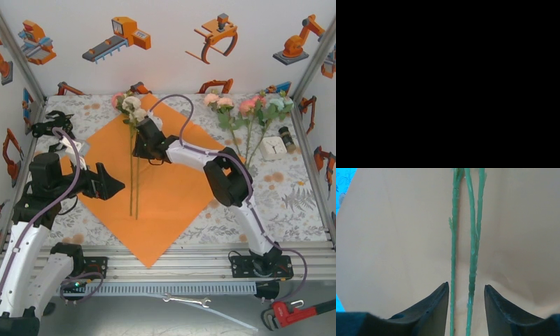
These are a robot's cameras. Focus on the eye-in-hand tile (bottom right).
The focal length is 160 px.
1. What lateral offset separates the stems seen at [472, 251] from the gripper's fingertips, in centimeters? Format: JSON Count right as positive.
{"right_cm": 0.5}
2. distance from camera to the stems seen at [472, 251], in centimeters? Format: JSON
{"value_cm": 16.5}
